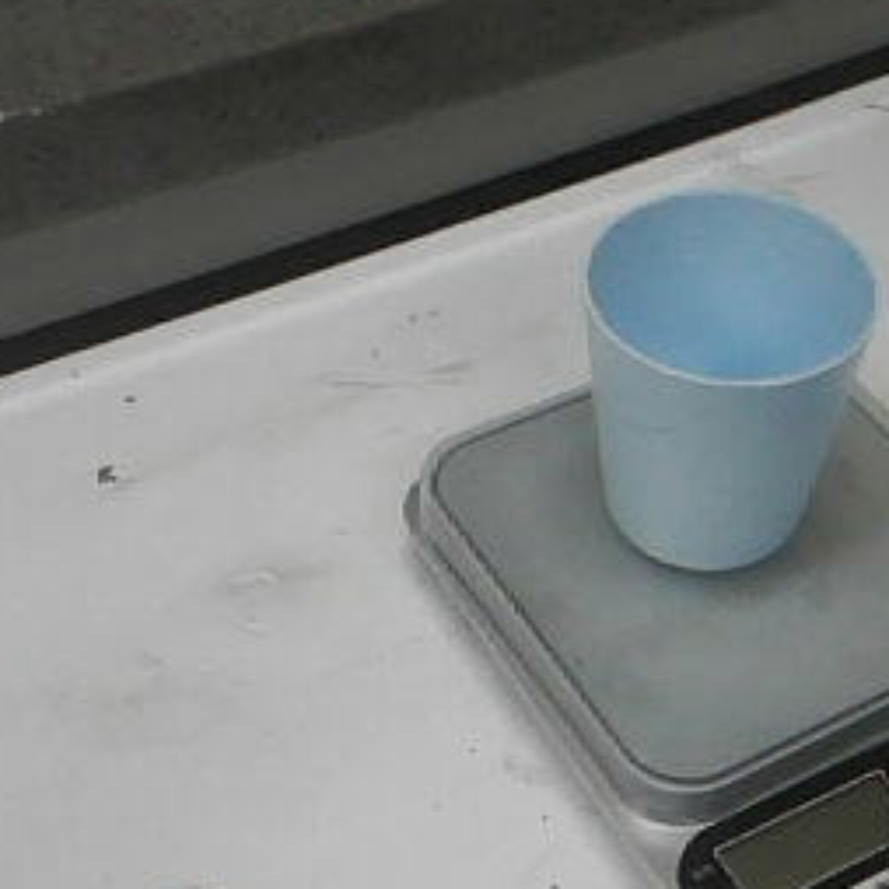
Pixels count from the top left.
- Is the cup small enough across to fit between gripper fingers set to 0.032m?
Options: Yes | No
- No
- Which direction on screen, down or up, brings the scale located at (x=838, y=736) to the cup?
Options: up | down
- up
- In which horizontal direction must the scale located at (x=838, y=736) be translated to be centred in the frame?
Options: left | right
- left
